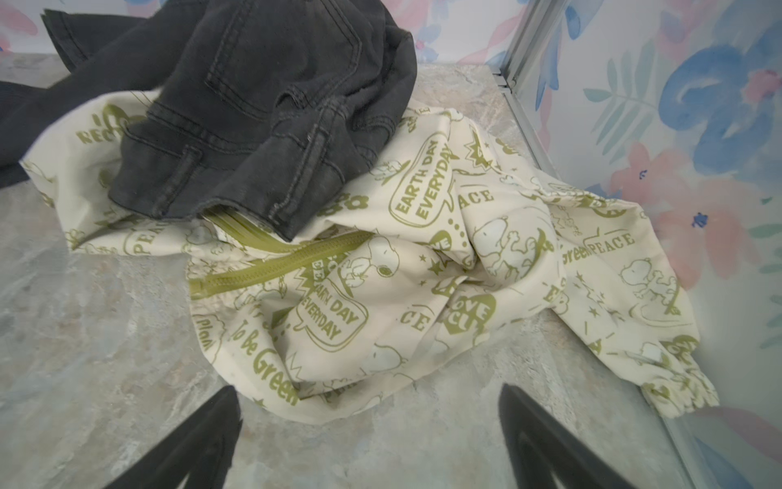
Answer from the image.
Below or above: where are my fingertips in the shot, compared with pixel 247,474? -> In the shot, the fingertips are above pixel 247,474.
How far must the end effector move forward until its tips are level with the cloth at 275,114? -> Roughly 15.9 cm ahead of the tips.
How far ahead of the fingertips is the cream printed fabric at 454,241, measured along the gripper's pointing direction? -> 10.8 cm more.
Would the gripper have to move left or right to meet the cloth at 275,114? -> Left, that's it.
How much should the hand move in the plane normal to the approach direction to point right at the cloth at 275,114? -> You'd move 6.8 cm left and 7.7 cm up.
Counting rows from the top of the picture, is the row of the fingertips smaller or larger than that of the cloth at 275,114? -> The row number is larger for the fingertips.
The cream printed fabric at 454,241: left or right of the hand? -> For the cream printed fabric at 454,241, it's right.
